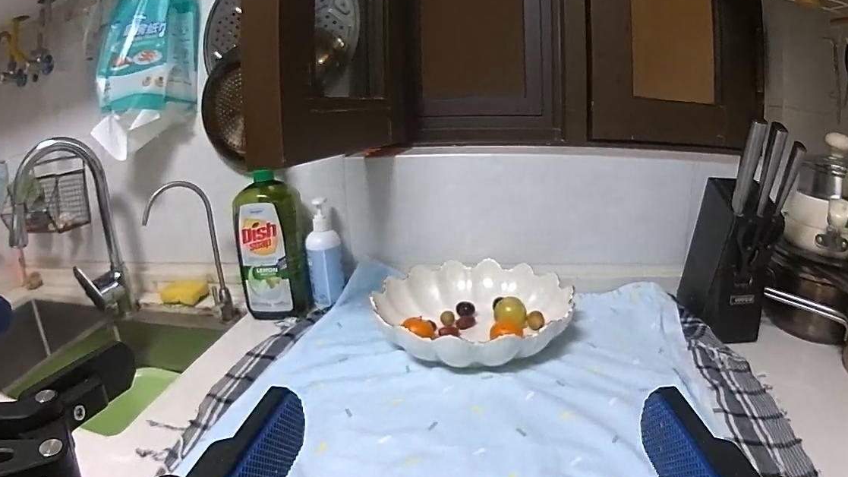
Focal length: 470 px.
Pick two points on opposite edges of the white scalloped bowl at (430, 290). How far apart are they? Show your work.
True size ≈ 27.6 cm
Edges: (375, 313), (572, 313)
Size in pixels = 572 - 375 = 197 px
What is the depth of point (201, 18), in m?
0.690
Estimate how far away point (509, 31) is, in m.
0.826
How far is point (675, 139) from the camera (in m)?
0.786
